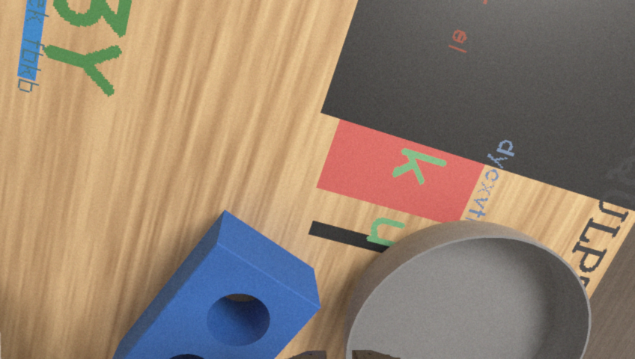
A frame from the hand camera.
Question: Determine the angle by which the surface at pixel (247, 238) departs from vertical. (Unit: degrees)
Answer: 0

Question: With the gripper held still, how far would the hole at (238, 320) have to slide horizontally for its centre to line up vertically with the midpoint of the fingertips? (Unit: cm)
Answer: 3

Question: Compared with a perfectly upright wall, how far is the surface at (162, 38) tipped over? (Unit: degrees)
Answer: 90

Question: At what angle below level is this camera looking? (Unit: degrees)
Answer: 70

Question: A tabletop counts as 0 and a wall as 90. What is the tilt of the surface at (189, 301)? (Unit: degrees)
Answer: 0

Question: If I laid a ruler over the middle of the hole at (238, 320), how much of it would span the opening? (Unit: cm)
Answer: 2

